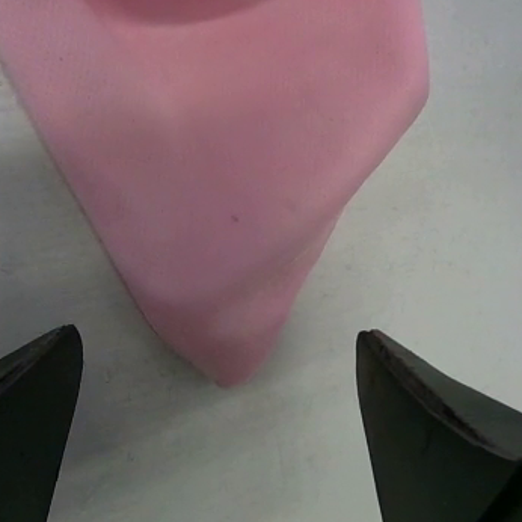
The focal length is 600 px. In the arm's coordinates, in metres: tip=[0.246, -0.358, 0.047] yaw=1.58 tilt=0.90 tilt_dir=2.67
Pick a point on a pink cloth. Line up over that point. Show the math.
Pink cloth: pixel (214, 61)
Where the gripper would land: (176, 319)
Offset right in the image: about 0.011 m
Offset up in the image: about 0.073 m
Image right, in the arm's axes = (cos(yaw), sin(yaw)) = (cos(1.58), sin(1.58)) = (-0.009, 1.000)
Image up, in the arm's axes = (-sin(yaw), cos(yaw)) = (-1.000, -0.009)
Move = offset right * image right + offset up * image up = 0.011 * (-0.009, 1.000) + 0.073 * (-1.000, -0.009) = (-0.073, 0.010) m
Target = tip + move = (0.246, -0.358) + (-0.073, 0.010) = (0.173, -0.348) m
Distance to move = sqrt((-0.073)^2 + 0.010^2) = 0.074 m
Lined up to begin with (within 0.02 m)? 0.074 >= 0.02, so no
